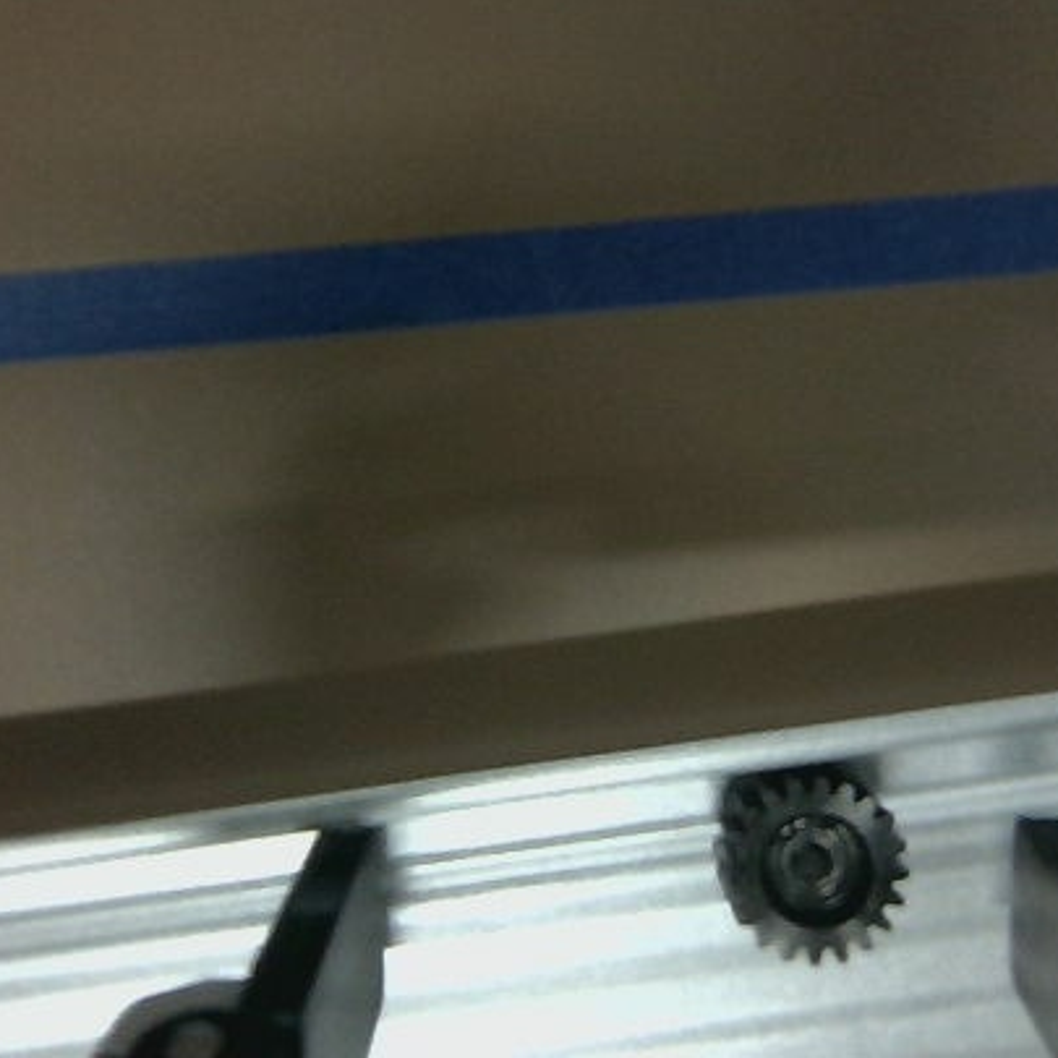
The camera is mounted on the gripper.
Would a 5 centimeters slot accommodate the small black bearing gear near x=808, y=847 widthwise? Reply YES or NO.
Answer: YES
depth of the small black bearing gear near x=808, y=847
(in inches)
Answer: Approximately 5.6 inches
